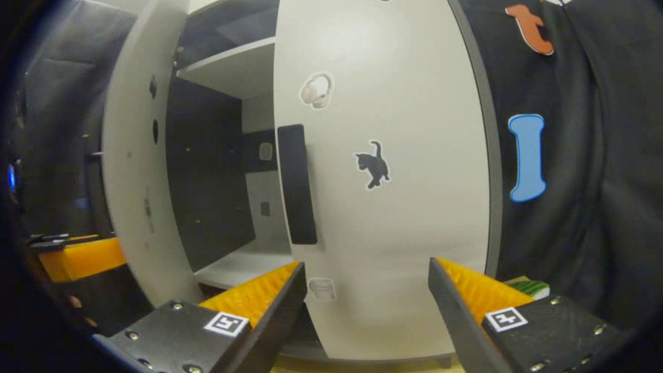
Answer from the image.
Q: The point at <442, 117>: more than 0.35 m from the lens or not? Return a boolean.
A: false
